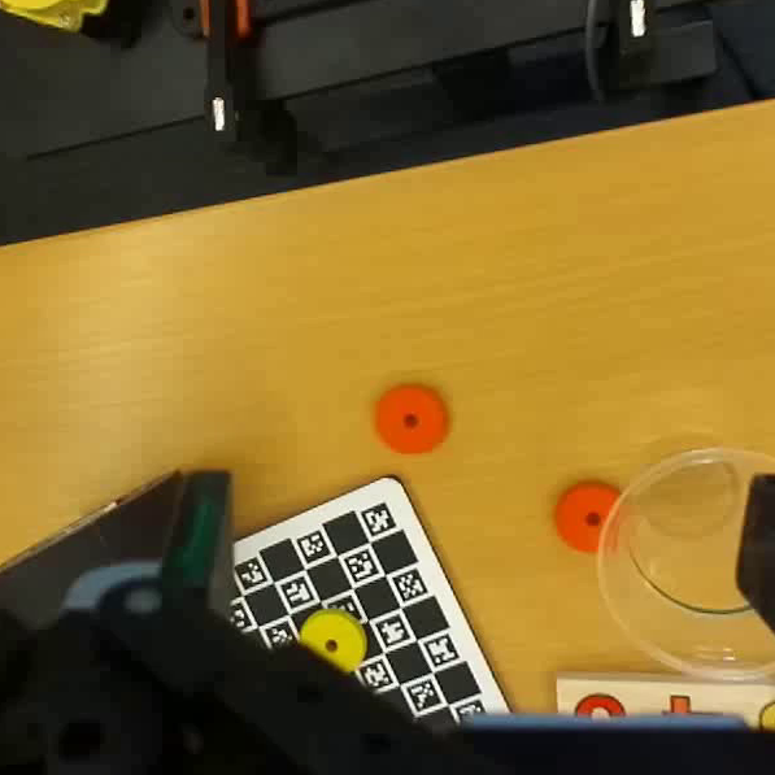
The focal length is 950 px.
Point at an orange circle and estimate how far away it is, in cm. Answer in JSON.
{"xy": [408, 406], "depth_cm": 50.4}
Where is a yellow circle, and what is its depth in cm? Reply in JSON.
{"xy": [334, 631], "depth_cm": 52.5}
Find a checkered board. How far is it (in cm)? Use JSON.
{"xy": [344, 556], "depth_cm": 52.3}
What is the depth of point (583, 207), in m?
0.473
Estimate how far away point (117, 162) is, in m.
1.650
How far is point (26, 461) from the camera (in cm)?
57.8
